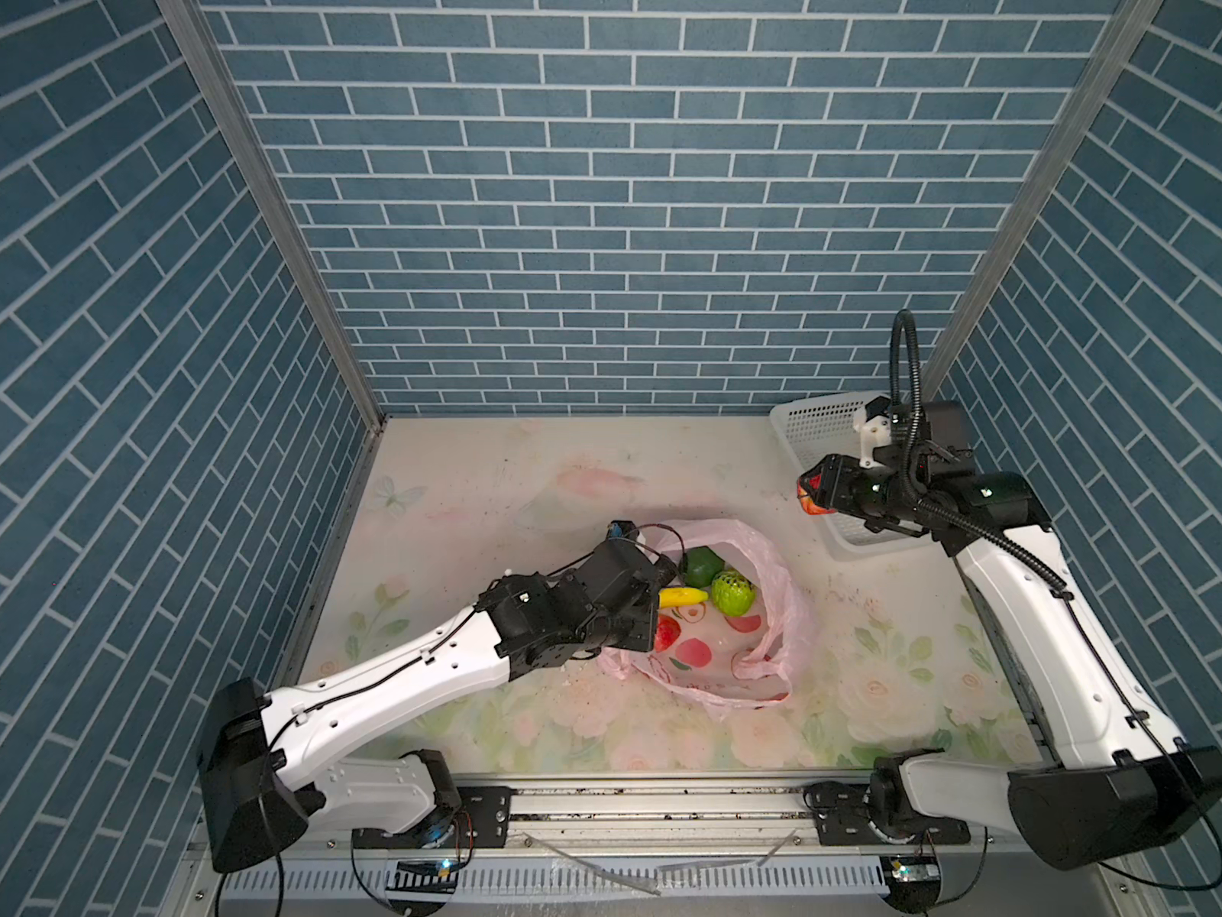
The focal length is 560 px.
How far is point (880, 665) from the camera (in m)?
0.89
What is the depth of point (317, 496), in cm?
105.2
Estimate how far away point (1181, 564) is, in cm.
67.1
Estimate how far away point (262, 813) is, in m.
0.37
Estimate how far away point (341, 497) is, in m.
1.15
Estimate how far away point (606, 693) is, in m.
0.86
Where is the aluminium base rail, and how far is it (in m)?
(667, 815), 0.769 m
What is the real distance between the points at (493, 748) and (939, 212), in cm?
109.9
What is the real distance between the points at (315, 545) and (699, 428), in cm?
79.8
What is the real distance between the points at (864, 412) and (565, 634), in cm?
45.7
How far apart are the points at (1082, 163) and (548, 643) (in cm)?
101.5
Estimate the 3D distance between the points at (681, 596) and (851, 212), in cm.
69.8
